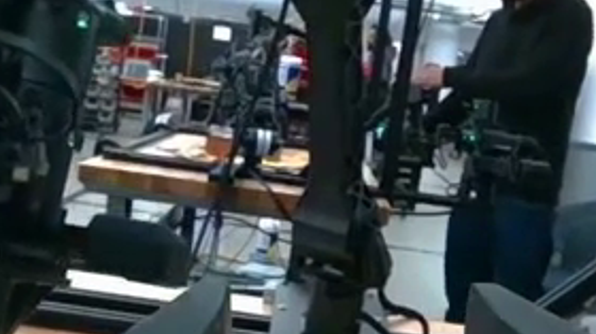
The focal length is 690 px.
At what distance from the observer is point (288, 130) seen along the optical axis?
72.79 inches

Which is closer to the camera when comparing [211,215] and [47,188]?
[47,188]

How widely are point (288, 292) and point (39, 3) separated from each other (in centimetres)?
50.7

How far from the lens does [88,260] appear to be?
0.319 m

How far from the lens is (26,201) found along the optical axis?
1.027 feet

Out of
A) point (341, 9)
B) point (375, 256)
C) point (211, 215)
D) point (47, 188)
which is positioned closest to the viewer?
point (47, 188)

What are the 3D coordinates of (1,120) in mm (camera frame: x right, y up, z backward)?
(-129, 20, -301)

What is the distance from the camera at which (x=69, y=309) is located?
69.2 centimetres

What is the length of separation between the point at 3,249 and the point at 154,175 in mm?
1409

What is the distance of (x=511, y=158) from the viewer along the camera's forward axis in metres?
1.697

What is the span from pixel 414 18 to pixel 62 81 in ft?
4.983

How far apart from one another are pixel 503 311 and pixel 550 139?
1.820 meters

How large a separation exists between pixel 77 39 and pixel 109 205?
143.1cm

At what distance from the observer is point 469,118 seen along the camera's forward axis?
193.9cm

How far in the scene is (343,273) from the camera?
0.675m

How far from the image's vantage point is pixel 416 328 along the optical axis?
738 mm

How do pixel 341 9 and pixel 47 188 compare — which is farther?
pixel 341 9

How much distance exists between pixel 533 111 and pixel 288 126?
641mm

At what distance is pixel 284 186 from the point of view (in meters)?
1.731

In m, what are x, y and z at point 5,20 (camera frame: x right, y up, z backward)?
(-0.135, 0.068, -0.321)

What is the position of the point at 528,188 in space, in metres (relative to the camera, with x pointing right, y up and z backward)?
(0.579, -0.054, -1.726)

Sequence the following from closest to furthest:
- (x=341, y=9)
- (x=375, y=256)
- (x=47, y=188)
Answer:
1. (x=47, y=188)
2. (x=341, y=9)
3. (x=375, y=256)

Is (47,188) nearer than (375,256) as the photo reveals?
Yes
